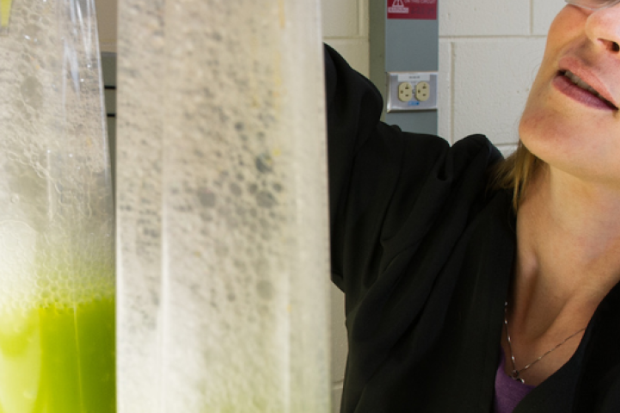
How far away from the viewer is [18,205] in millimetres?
341

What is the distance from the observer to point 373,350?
3.12 feet

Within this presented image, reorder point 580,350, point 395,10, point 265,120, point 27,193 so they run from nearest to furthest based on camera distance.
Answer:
point 265,120, point 27,193, point 580,350, point 395,10

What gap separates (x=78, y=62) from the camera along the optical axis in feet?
1.17

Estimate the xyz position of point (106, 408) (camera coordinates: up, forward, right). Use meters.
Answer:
(-0.11, 0.37, -0.11)

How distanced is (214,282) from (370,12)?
137 centimetres

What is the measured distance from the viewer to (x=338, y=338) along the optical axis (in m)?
1.58

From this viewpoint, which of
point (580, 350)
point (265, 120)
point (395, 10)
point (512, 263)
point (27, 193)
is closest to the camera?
point (265, 120)

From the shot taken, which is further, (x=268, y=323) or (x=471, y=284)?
(x=471, y=284)

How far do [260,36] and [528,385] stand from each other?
31.5 inches

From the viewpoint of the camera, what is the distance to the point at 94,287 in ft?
1.18

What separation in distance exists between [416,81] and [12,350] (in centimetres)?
131

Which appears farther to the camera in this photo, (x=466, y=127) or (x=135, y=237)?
(x=466, y=127)

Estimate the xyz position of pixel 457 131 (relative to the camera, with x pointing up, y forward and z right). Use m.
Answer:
(0.18, 1.70, 0.36)

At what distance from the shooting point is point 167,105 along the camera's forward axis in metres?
0.25

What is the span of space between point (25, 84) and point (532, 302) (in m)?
0.83

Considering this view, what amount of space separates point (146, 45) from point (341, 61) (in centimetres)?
78

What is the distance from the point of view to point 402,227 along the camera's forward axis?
3.31ft

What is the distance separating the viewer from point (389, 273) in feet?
3.21

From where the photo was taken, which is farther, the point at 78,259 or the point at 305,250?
the point at 78,259

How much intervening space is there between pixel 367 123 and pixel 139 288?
0.79 metres

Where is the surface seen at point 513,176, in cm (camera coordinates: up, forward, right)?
(4, 105, 30)

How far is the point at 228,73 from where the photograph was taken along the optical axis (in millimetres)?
245
